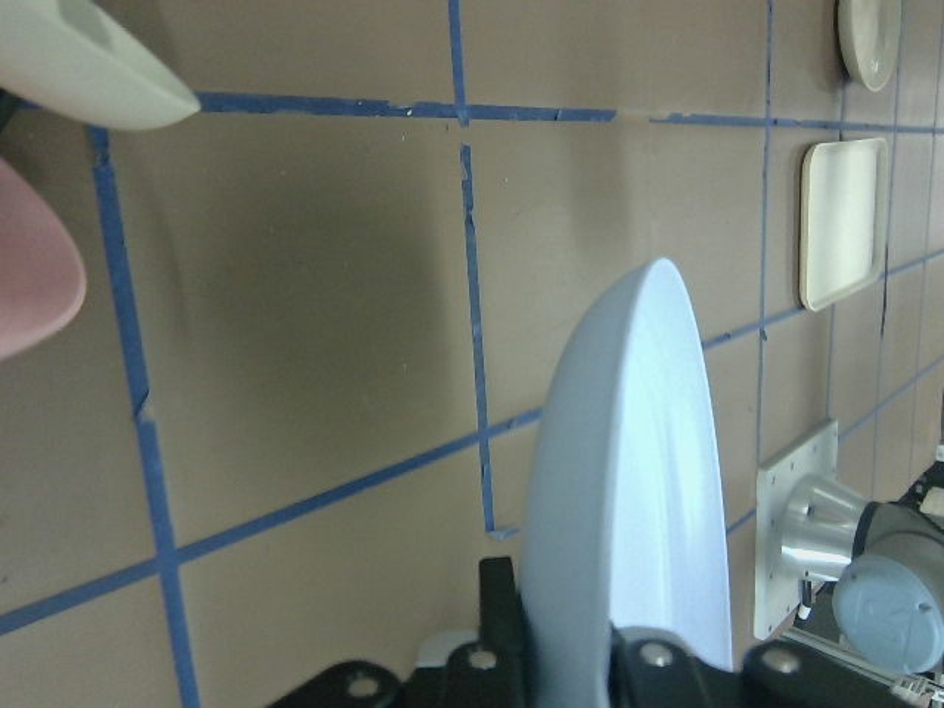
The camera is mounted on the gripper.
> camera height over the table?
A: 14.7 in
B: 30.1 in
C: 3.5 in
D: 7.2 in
A
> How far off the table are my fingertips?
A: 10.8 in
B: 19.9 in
A
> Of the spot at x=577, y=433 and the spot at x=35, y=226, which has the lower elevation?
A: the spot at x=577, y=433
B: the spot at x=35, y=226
B
